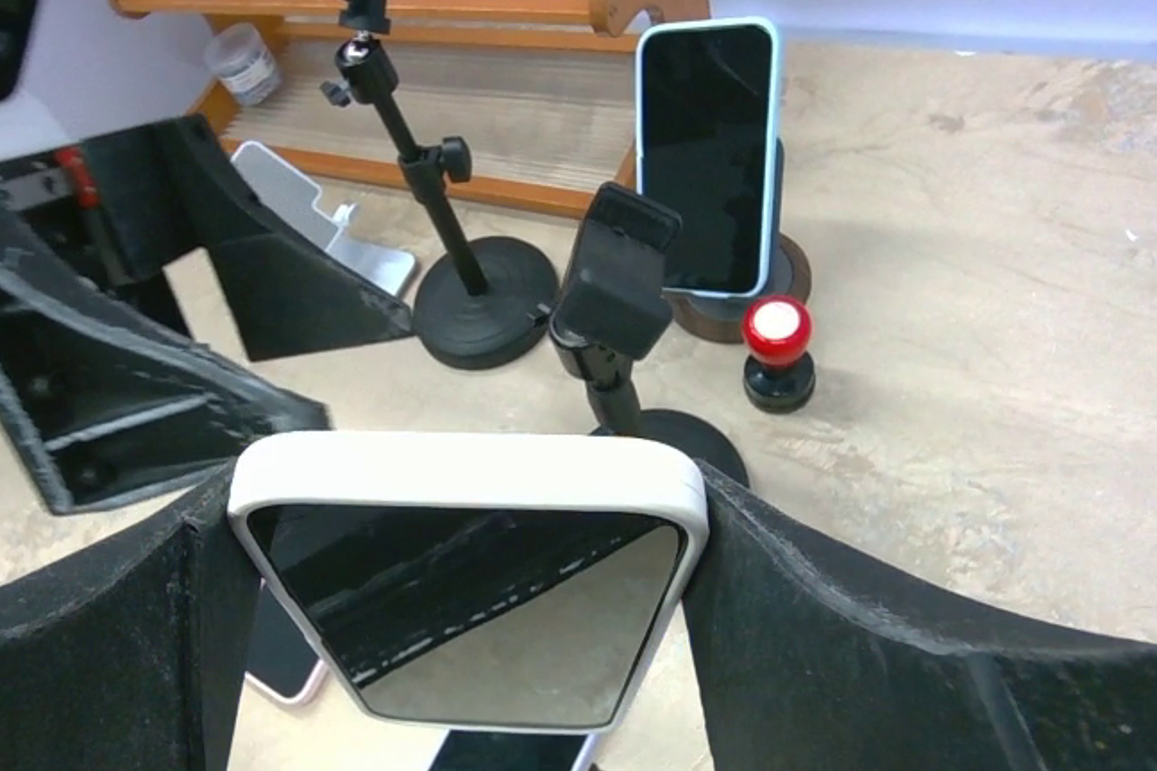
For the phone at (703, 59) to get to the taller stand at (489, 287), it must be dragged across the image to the left.
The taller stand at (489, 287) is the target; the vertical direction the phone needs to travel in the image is down.
